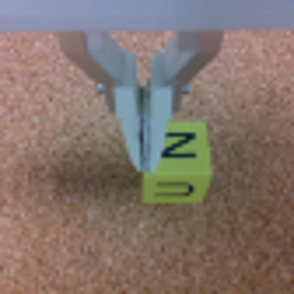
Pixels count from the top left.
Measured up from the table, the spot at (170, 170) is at 0.033 m.
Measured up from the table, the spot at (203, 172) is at 0.032 m.
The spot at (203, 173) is 0.032 m above the table.
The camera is 0.196 m above the table.
